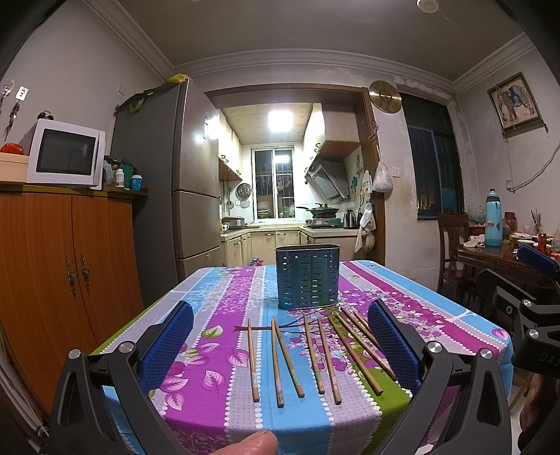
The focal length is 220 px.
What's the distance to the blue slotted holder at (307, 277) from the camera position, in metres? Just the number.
0.470
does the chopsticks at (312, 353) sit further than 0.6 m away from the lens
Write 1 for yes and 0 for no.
0
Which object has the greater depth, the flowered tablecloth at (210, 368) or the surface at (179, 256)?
surface at (179, 256)
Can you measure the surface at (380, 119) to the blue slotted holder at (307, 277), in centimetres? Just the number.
179.0
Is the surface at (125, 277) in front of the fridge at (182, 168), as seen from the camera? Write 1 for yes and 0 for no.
1
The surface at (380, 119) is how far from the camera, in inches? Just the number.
61.3
